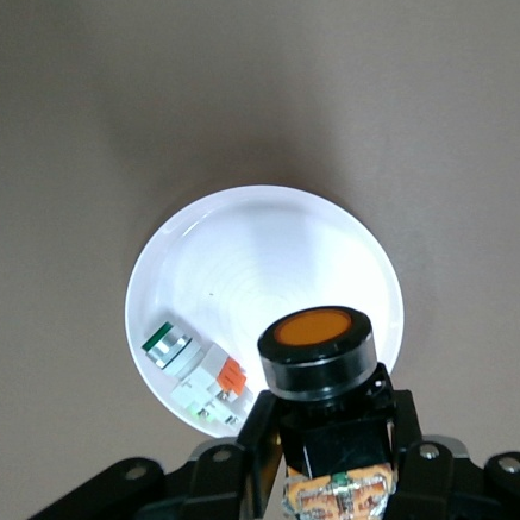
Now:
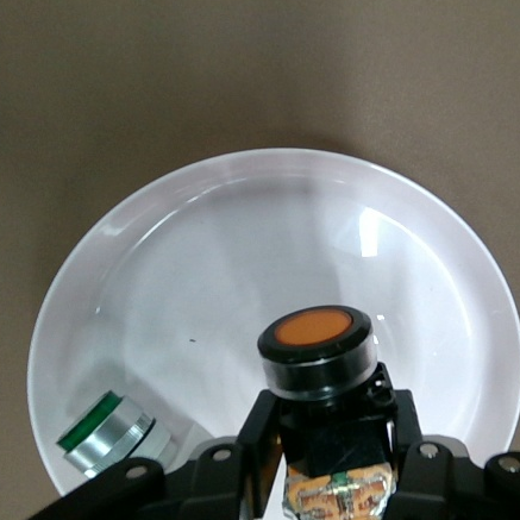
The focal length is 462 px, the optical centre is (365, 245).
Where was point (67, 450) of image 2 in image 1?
[146, 350]
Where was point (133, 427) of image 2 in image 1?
[180, 339]
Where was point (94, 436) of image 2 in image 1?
[160, 343]
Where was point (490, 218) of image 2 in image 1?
[385, 218]
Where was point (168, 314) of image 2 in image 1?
[197, 279]
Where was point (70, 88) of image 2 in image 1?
[142, 155]
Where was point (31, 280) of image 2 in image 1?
[122, 261]
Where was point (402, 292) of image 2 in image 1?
[333, 264]
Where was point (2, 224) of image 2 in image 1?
[107, 230]
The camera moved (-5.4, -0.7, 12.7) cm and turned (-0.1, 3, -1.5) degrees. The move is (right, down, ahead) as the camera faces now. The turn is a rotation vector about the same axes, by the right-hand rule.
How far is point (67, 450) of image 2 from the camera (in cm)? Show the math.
Match in image 1: (146, 350)
Lens distortion: small
Without the rotation = (146, 350) rotated by (0.1, -3, 1.5) degrees = (113, 346)
Disparity in y = 346 - 450 = -104 px
Pixels from centre = 346 - 245 = 101 px
Depth = (focal length * move down - pixels from centre * move ahead) / disparity = (462 * (-0.7) - 101 * 12.7) / (-104) = (-323.4 - 1282.7) / (-104) = -1606.1 / (-104) = 15.4 cm
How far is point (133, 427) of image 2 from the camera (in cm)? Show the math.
Match in image 1: (180, 339)
Lens distortion: small
Without the rotation = (180, 339) rotated by (0.1, -3, 1.5) degrees = (149, 335)
Disparity in y = 335 - 427 = -92 px
Pixels from centre = 335 - 245 = 90 px
Depth = (focal length * move down - pixels from centre * move ahead) / disparity = (462 * (-0.7) - 90 * 12.7) / (-92) = (-323.4 - 1143) / (-92) = -1466.4 / (-92) = 15.9 cm
